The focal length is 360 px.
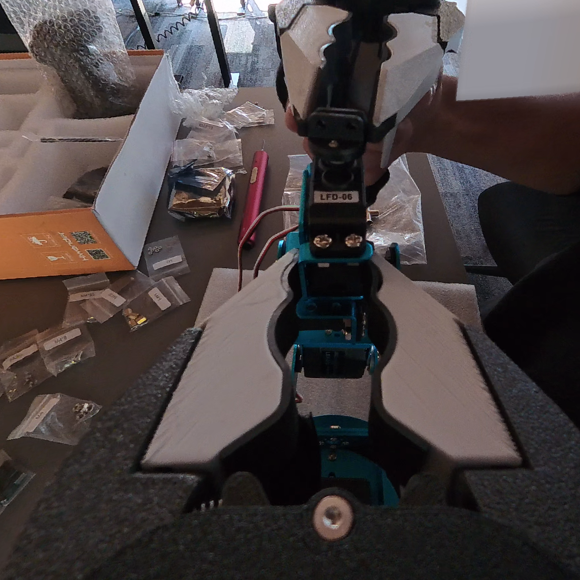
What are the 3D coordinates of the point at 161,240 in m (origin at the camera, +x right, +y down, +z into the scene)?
(-0.143, -0.058, 0.437)

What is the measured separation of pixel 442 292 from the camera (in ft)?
1.164

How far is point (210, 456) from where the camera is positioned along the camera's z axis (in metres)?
0.066

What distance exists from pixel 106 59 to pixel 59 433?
46.7 cm

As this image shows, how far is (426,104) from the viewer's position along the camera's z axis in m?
0.240

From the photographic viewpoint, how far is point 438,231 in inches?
15.89

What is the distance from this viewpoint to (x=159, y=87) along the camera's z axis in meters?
0.498

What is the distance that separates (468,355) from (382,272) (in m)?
0.041

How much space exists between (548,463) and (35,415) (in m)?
0.376

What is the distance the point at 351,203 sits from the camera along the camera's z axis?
11.8 cm

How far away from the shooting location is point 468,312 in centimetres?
33.9

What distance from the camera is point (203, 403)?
0.250ft

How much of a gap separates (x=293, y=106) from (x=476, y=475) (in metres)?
0.126

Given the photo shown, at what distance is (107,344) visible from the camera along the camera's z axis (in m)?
0.366

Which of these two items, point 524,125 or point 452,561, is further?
point 524,125

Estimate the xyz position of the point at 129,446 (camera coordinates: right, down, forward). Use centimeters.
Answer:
(-2.9, 2.8, 7.0)

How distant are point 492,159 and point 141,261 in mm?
372

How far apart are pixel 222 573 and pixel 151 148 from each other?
19.51 inches

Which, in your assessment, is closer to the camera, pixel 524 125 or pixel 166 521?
pixel 166 521

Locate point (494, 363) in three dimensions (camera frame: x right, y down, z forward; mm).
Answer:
(48, 17, 77)
